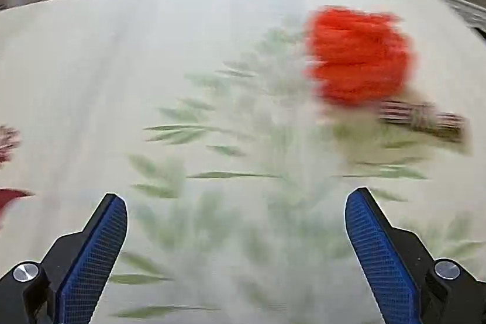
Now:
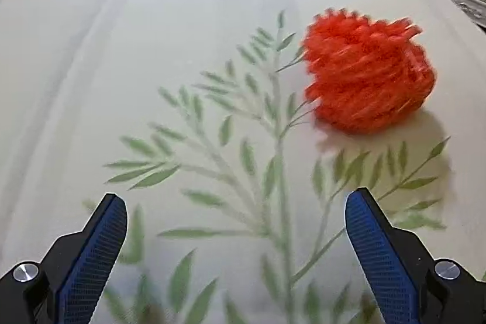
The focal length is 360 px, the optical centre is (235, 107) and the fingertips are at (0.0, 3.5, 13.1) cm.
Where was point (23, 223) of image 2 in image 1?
[76, 180]
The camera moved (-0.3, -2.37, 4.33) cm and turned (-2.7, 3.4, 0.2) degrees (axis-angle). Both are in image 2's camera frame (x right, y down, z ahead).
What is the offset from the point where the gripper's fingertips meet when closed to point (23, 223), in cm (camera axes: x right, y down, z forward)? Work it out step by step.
Same point in image 1: (76, 180)
Lens distortion: too large to triangulate
Depth by eye ≈ 13.8 cm
Right of the camera ≈ -9.7 cm
Down from the camera ≈ 5.3 cm
From the fingertips = (right, down, depth) - fingertips = (-9.7, 5.3, 13.8) - (0.0, 3.5, 13.1) = (-9.7, 1.8, 0.7) cm
Would closing now pinch that exact spot? no
